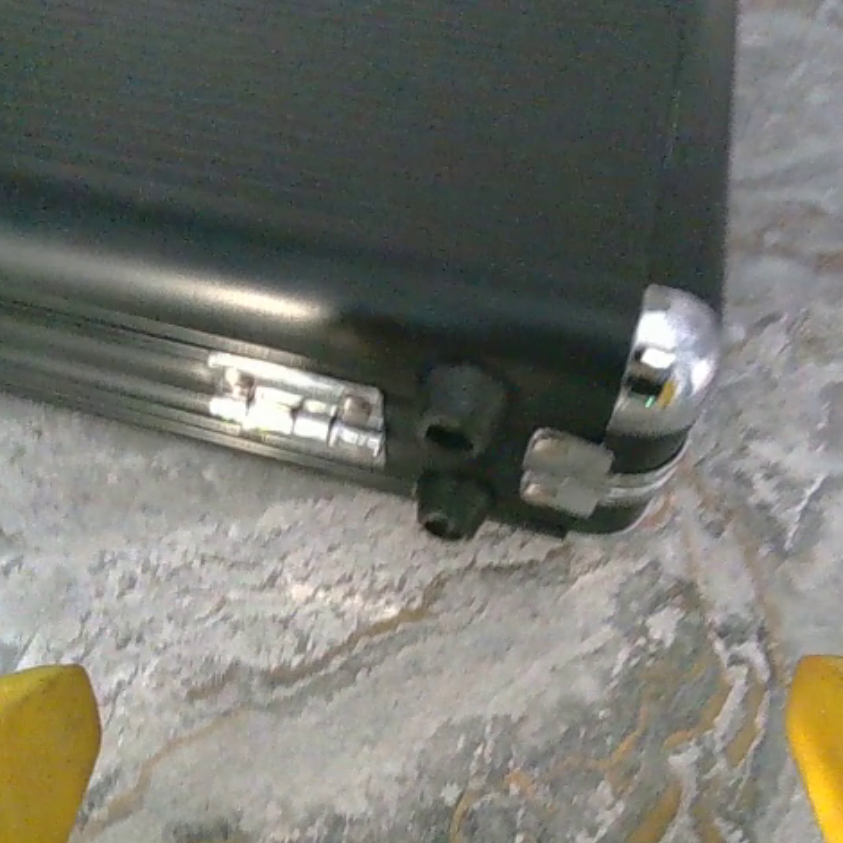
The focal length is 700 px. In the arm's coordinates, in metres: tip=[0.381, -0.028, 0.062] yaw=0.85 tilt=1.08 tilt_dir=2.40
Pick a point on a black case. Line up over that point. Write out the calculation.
Black case: pixel (311, 180)
Where the gripper would land: (440, 763)
Gap right in the picture ≈ -0.020 m
Gap up in the picture ≈ 0.071 m
Picture right, in the arm's axes = (cos(yaw), sin(yaw)) = (cos(0.85), sin(0.85)) = (0.660, 0.751)
Picture up, in the arm's axes = (-sin(yaw), cos(yaw)) = (-0.751, 0.660)
Move = gap right * picture right + gap up * picture up = -0.020 * (0.660, 0.751) + 0.071 * (-0.751, 0.660) = (-0.067, 0.032) m
Target = tip + move = (0.381, -0.028) + (-0.067, 0.032) = (0.314, 0.004) m
Distance to move = sqrt((-0.067)^2 + 0.032^2) = 0.074 m
Lined up already (within 0.02 m)? 0.074 >= 0.02, so no
